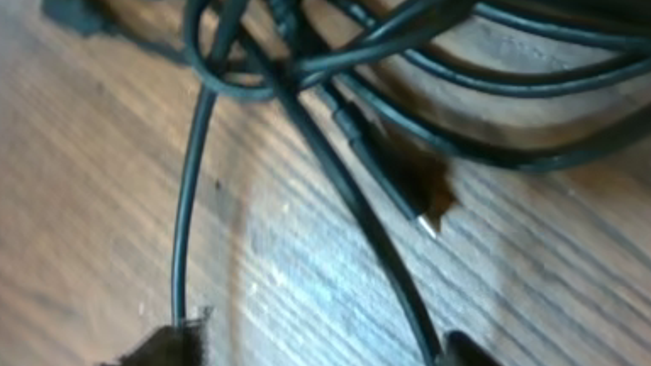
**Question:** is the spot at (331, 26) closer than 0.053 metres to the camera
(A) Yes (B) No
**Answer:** B

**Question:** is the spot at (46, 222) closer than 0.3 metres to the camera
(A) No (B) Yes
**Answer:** B

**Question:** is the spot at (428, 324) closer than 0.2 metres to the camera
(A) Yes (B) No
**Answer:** A

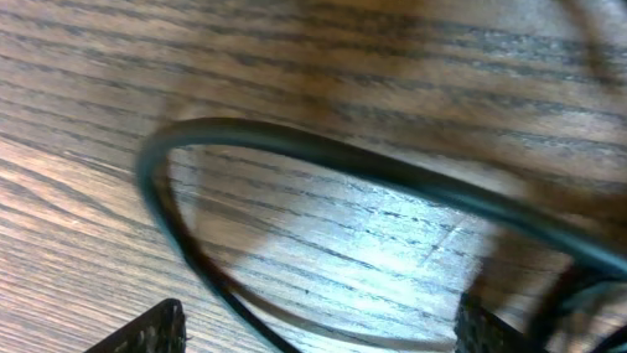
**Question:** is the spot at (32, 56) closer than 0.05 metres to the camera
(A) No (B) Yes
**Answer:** A

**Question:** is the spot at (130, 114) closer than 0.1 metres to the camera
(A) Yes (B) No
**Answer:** A

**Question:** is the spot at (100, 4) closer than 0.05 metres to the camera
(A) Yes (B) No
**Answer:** B

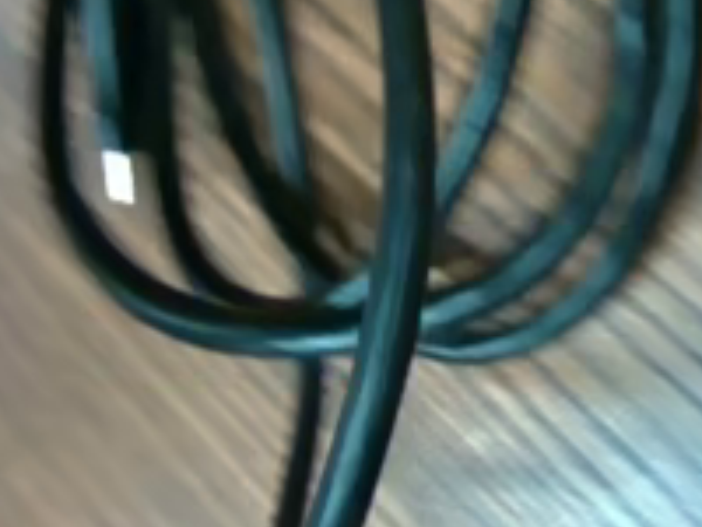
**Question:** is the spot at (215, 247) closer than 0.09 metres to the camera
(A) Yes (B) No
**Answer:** B

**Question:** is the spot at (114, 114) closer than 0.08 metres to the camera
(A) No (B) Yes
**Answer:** A

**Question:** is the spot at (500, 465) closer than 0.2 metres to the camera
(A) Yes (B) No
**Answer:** A

